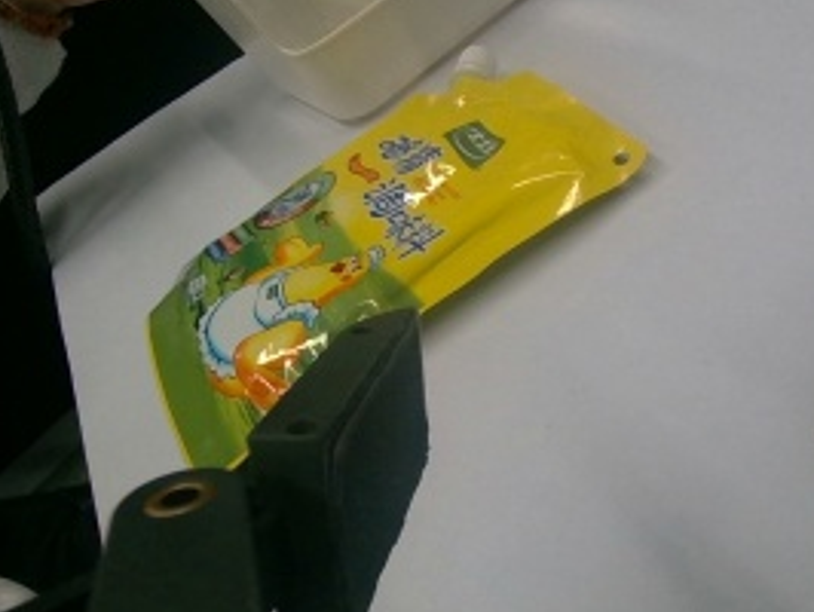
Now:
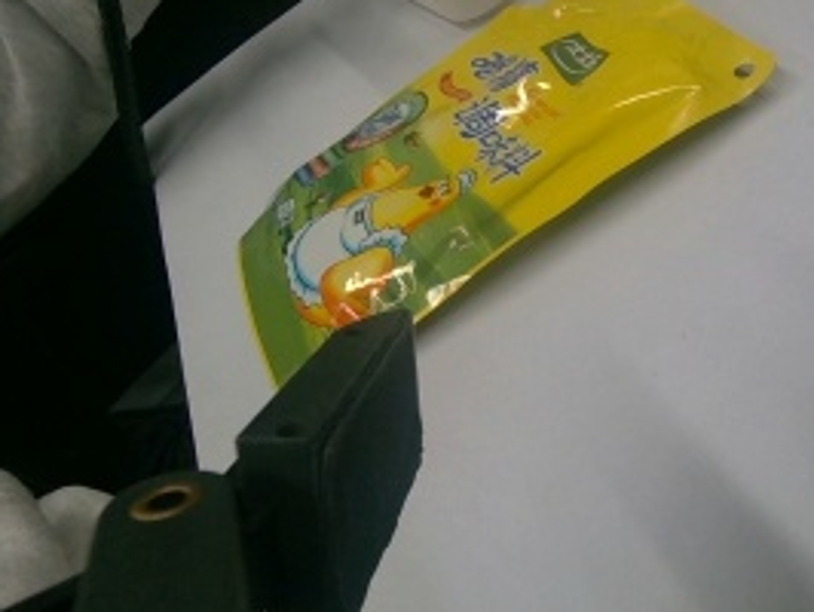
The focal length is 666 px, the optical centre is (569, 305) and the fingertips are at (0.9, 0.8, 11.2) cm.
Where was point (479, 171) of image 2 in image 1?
[388, 248]
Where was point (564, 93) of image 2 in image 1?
[465, 176]
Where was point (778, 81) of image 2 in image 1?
[651, 166]
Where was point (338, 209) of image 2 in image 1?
[250, 285]
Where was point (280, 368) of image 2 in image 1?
[192, 441]
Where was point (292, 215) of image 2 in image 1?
[203, 291]
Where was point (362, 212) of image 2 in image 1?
[275, 287]
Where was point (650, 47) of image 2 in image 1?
[540, 136]
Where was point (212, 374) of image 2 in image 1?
[116, 449]
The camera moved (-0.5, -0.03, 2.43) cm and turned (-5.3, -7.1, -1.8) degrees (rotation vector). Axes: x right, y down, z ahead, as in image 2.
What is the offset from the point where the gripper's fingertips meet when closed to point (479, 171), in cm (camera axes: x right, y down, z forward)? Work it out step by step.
Match in image 1: (388, 248)
Lens distortion: small
With the camera's turn undone = (388, 248) rotated by (5.3, 7.1, 1.8) degrees = (475, 183)
Disparity in y = 183 - 171 = 12 px
Pixels from centre = 183 - 305 = -122 px
Depth = (focal length * move down - pixels from centre * move ahead) / disparity = (666 * (-0.03) - (-122) * 2.43) / 12 = (-19.98 - (-296.46)) / 12 = 276.48 / 12 = 23.0 cm
Right of the camera = (x - centre x) * depth / focal length = (479 - 569) * 23.0 / 666 = -3.1 cm
Down from the camera = (y - centre y) * depth / focal length = (171 - 305) * 23.0 / 666 = -4.6 cm
From the fingertips = (right, down, depth) - fingertips = (-3.1, -4.6, 23.0) - (0.9, 0.8, 11.2) = (-4.0, -5.4, 11.8) cm
If I closed now, would that point be between the fingertips? no
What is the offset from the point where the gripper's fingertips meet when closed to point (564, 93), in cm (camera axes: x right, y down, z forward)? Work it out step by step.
Match in image 1: (465, 176)
Lens distortion: small
With the camera's turn undone = (465, 176) rotated by (5.3, 7.1, 1.8) degrees = (552, 111)
Disparity in y = 111 - 93 = 18 px
Pixels from centre = 111 - 305 = -194 px
Depth = (focal length * move down - pixels from centre * move ahead) / disparity = (666 * (-0.03) - (-194) * 2.43) / 18 = (-19.98 - (-471.42)) / 18 = 451.44 / 18 = 25.1 cm
Right of the camera = (x - centre x) * depth / focal length = (564 - 569) * 25.1 / 666 = -0.2 cm
Down from the camera = (y - centre y) * depth / focal length = (93 - 305) * 25.1 / 666 = -8.0 cm
From the fingertips = (right, down, depth) - fingertips = (-0.2, -8.0, 25.1) - (0.9, 0.8, 11.2) = (-1.1, -8.8, 13.9) cm
If I closed now, would that point be between the fingertips? no
